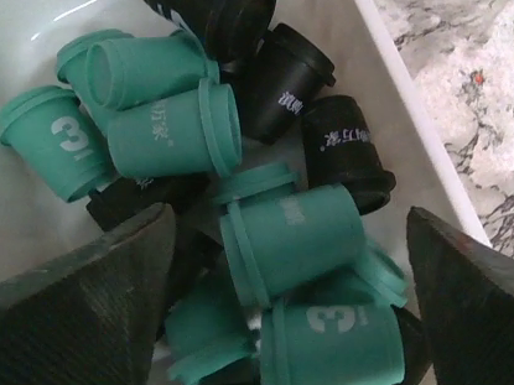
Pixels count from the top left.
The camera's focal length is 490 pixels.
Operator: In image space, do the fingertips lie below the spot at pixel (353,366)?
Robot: No.
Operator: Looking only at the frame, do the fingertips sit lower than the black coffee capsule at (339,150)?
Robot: Yes.
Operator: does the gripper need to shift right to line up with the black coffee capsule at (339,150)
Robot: Yes
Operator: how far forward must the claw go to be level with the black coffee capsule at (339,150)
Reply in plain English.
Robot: Something like 3.4 centimeters.
